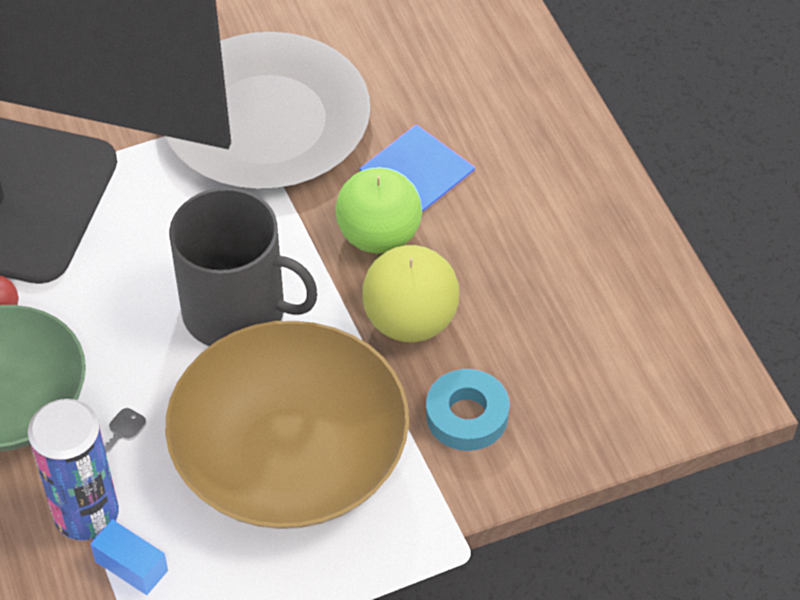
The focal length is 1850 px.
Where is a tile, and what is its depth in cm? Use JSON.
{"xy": [423, 164], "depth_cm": 171.5}
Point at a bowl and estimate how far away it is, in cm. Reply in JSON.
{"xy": [287, 424], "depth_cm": 154.6}
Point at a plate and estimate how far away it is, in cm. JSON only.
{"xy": [283, 112], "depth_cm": 175.2}
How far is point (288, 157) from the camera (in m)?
1.72
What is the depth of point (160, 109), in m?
1.52
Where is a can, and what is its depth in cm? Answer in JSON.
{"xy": [73, 468], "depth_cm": 139.3}
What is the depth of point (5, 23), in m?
1.49
